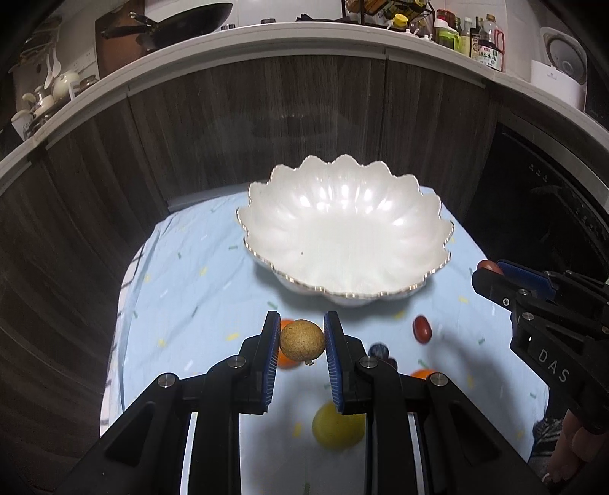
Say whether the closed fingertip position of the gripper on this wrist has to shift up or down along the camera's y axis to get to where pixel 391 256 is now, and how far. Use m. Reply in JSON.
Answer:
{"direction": "up", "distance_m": 0.039}

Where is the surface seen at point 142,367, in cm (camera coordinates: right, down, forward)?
(-18.9, 12.8, 20.8)

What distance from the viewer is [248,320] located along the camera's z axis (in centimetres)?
25.8

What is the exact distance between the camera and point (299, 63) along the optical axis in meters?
0.360

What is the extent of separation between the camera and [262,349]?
8.3cm

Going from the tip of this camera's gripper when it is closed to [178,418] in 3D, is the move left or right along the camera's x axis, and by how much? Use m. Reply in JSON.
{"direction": "left", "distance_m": 0.037}

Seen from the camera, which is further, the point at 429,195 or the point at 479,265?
the point at 429,195

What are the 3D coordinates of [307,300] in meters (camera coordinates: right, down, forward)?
(0.007, 0.049, 0.276)

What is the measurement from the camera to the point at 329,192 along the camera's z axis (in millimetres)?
385

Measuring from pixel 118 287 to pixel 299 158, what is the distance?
2.742ft

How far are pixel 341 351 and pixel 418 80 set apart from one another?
628 mm

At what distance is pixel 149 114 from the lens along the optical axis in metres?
0.366

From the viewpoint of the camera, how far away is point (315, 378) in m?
0.212

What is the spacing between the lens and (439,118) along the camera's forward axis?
47.3cm

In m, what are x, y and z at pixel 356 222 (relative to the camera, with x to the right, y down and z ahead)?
(0.088, -0.059, 0.361)

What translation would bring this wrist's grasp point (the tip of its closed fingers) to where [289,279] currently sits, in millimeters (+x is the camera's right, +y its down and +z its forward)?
(-11, -16, 79)

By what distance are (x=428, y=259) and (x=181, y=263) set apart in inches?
13.45

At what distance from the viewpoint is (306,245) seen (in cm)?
32.9

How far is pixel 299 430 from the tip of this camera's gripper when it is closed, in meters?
0.133

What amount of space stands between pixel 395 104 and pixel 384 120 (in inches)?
2.07

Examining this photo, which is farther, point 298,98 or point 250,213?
point 298,98

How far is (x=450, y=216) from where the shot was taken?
1.151 ft

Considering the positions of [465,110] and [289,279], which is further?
[465,110]

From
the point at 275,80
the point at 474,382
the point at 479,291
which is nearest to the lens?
the point at 479,291

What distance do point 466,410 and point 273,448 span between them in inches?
7.50

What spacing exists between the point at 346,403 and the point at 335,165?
0.385m

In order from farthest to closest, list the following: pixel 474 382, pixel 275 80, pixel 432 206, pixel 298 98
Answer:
1. pixel 298 98
2. pixel 275 80
3. pixel 432 206
4. pixel 474 382
